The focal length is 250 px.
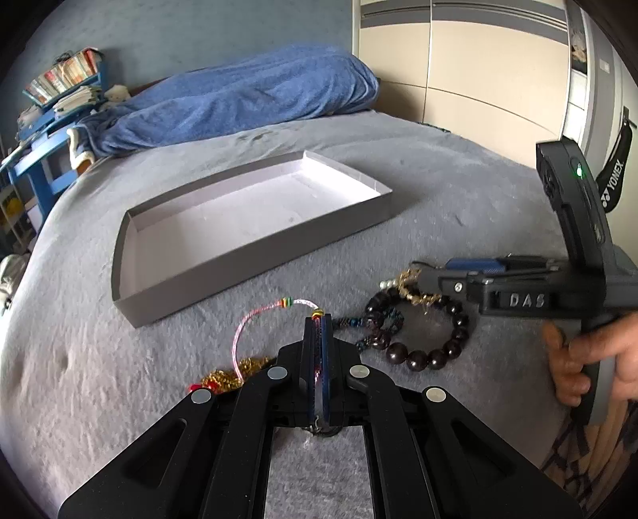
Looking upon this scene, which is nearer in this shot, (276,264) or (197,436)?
(197,436)

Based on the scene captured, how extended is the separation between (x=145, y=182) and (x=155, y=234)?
0.910ft

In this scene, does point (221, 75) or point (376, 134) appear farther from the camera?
point (221, 75)

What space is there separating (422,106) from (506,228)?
1445mm

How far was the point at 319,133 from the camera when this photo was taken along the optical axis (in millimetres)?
628

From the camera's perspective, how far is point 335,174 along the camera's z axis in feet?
1.087

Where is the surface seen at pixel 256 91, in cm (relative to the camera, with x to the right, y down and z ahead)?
(-26.0, -71.1, 80.9)

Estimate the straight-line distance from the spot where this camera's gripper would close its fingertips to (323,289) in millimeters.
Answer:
69

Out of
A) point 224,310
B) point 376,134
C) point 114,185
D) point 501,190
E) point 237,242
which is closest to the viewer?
point 224,310

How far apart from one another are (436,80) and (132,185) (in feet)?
5.277

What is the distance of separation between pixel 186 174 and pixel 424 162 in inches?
19.52

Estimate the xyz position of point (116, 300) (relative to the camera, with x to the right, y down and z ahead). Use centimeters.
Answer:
(-15.6, 2.8, 14.0)

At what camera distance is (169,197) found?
281mm

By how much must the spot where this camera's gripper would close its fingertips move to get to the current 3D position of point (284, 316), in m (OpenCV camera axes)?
(-0.025, 0.004, 0.048)

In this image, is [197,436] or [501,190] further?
[501,190]

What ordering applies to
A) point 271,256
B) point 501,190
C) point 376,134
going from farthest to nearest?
point 376,134, point 501,190, point 271,256

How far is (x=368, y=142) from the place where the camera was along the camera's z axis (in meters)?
0.555

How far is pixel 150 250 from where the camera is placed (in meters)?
0.239

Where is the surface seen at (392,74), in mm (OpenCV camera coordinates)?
(529, -1354, 1317)

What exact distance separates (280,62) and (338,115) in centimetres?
42.6

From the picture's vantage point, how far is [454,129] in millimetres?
1141

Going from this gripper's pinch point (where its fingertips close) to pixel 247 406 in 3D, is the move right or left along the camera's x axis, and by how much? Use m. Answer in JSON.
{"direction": "left", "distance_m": 0.020}

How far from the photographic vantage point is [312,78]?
825 mm

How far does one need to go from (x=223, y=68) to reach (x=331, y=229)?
119.3 centimetres

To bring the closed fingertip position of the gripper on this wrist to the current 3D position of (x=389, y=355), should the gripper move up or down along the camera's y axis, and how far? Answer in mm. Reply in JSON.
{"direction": "down", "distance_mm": 23}

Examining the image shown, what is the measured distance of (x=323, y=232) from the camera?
0.735ft

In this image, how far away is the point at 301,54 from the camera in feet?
2.866
